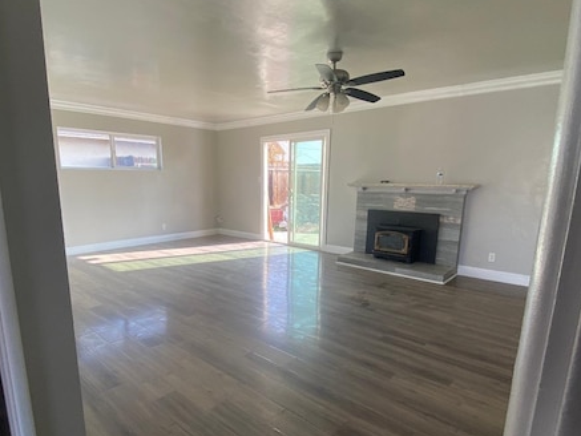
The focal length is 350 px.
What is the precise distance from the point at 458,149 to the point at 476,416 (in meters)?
3.89

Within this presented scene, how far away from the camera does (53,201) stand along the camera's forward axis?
3.96 ft

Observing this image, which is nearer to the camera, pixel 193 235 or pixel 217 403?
pixel 217 403

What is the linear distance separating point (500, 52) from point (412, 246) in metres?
2.51

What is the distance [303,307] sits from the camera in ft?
12.0

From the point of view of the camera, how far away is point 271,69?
4.13m

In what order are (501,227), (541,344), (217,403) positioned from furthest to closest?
(501,227) → (217,403) → (541,344)

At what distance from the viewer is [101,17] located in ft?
9.19

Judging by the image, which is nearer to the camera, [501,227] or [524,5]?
[524,5]

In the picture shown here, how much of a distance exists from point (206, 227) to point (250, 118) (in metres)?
2.62

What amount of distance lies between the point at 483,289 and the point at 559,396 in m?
4.70

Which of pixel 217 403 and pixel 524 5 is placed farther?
pixel 524 5

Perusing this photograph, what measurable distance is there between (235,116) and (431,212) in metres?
4.12

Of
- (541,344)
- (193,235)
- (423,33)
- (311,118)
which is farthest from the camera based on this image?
(193,235)

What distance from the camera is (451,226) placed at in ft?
16.7

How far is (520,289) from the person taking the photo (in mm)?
4534

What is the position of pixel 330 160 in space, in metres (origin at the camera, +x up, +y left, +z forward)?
(0.98, -0.66, 6.36)

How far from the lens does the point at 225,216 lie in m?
8.20

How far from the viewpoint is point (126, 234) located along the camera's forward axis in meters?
6.57

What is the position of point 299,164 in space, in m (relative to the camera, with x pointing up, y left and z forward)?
(0.99, -0.14, 6.89)

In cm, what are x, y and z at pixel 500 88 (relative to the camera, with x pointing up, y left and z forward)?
(157, -257, 473)

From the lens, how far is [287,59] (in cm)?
377

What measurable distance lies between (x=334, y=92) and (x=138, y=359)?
3026mm
